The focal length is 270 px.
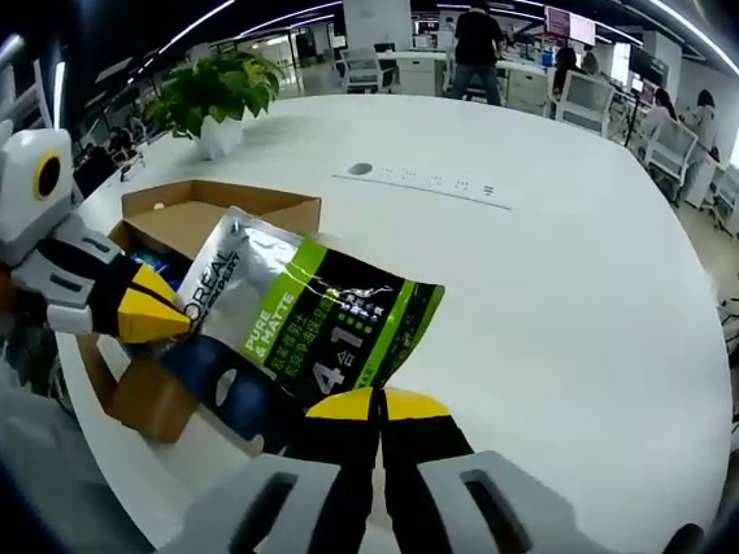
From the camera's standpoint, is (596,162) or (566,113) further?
(566,113)

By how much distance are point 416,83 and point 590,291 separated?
2997 mm

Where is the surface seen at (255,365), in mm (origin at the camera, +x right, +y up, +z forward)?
(-63, -49, 136)

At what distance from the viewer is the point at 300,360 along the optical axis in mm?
135

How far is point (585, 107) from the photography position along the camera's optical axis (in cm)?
135.5

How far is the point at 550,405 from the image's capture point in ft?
0.56

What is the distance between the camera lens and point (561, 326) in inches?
8.48

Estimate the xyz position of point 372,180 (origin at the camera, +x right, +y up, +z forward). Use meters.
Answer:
(0.004, 0.150, 0.410)

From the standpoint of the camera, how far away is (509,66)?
1.78 m

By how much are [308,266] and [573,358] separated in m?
0.24

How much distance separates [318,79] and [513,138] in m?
5.18

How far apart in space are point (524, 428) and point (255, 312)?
0.690ft

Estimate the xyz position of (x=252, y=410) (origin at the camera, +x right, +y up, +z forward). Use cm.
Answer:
(-6.5, -7.4, 12.9)

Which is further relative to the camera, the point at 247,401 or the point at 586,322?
the point at 586,322

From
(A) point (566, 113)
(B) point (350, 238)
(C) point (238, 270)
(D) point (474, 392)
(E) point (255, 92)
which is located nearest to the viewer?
(C) point (238, 270)

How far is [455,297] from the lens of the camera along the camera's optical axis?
25.5 cm

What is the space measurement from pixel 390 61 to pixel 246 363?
3.44m

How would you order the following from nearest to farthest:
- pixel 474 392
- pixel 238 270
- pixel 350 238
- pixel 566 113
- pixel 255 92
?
pixel 238 270 < pixel 474 392 < pixel 350 238 < pixel 255 92 < pixel 566 113

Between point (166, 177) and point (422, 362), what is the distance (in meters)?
0.84

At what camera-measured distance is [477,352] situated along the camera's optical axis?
0.708 ft

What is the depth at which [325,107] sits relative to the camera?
2.561 ft

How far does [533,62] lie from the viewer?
305.9 cm

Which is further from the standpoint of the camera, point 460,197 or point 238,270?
point 460,197
